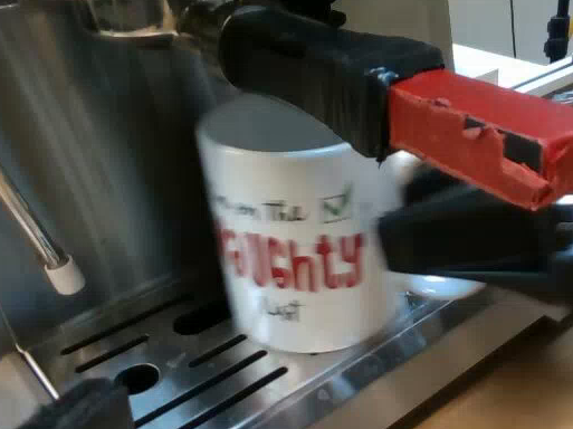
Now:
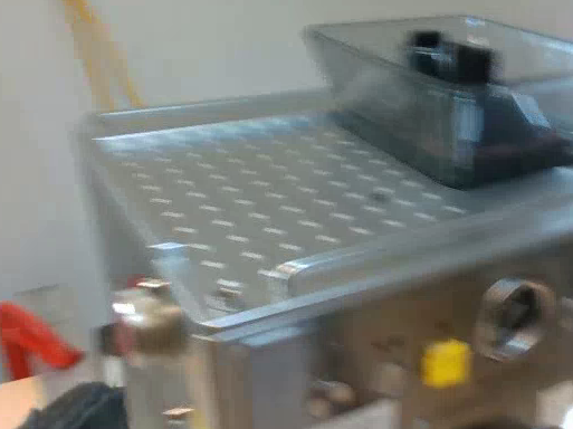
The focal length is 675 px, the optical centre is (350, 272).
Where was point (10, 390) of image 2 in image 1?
out of view
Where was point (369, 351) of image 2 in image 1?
out of view
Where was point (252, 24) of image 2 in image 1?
out of view
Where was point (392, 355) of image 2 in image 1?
out of view
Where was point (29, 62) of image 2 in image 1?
out of view
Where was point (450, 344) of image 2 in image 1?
out of view
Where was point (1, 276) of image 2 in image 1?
out of view
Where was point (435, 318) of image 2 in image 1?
out of view
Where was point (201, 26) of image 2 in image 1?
out of view
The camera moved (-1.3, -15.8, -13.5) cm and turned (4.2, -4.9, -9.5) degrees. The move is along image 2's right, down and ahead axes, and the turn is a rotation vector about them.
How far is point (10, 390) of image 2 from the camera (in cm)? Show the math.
Match in image 1: out of view, so can't triangulate
Depth ≈ 67.7 cm
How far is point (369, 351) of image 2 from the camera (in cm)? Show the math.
Match in image 1: out of view, so can't triangulate
Depth ≈ 30.6 cm
